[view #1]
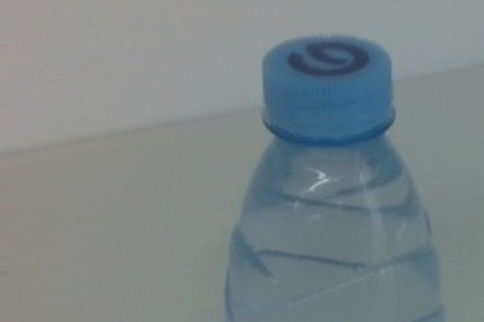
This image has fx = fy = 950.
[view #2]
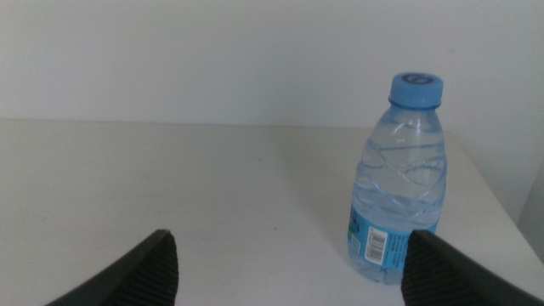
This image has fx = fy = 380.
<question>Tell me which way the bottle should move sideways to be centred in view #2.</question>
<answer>left</answer>
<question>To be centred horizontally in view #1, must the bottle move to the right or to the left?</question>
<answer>left</answer>
